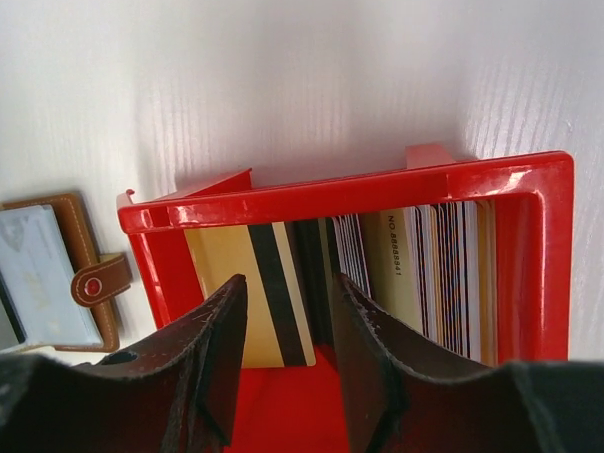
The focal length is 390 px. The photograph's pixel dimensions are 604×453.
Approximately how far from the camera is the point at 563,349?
128 mm

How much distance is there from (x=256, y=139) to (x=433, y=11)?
9.7 centimetres

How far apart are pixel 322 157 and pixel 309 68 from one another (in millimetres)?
41

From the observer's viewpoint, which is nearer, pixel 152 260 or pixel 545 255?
pixel 545 255

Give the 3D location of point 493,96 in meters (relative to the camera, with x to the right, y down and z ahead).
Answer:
(0.082, -0.056, 0.167)

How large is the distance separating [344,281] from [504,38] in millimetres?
121

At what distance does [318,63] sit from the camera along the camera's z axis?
0.180 m

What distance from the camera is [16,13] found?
0.685 feet

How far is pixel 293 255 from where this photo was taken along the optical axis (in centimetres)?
18.3

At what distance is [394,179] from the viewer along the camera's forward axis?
117 millimetres

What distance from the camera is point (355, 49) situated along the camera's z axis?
175mm

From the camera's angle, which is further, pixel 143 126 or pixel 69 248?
pixel 69 248

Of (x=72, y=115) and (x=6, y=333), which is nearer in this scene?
(x=72, y=115)

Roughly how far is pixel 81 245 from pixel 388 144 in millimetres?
185

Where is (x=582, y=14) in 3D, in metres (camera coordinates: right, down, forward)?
(0.110, -0.083, 0.153)

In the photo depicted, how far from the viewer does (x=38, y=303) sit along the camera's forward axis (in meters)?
0.248

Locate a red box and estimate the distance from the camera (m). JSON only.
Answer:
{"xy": [349, 190], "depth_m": 0.121}

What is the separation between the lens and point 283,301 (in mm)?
189
